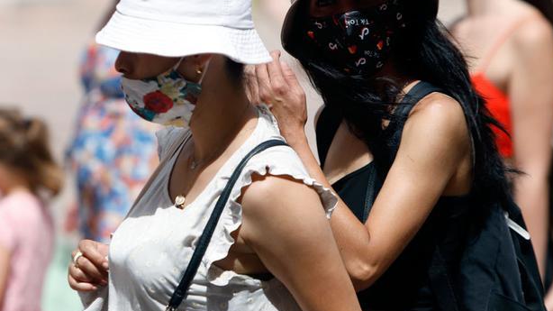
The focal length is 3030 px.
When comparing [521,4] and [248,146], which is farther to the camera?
[521,4]

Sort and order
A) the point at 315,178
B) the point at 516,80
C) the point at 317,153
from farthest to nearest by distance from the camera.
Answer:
the point at 516,80 > the point at 317,153 > the point at 315,178

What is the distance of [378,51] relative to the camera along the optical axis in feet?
18.1

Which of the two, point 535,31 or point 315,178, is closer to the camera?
point 315,178

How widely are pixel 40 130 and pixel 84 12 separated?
25302mm

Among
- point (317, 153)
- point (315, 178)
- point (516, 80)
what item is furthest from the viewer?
point (516, 80)

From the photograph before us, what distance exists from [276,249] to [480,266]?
0.70 meters

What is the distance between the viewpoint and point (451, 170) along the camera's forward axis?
5.30 m

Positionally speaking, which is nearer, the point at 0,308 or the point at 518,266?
the point at 518,266

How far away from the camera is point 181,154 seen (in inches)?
214

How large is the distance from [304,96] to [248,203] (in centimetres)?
44

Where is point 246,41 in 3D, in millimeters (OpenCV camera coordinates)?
(-50, -187, 5002)

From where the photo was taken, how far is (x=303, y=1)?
18.1 ft

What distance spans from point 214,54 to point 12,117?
386 cm

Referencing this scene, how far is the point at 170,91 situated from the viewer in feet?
16.6

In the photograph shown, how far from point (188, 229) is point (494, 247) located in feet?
2.42

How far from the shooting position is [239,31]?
16.4 ft

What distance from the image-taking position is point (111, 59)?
31.2 feet

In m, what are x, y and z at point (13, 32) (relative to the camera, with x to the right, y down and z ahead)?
(-2.61, -1.22, 29.91)

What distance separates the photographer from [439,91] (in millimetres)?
5466

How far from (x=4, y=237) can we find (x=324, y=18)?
10.0 ft

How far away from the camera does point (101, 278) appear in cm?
533

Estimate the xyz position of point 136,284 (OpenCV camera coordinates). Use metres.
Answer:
(-0.23, 0.22, 5.07)
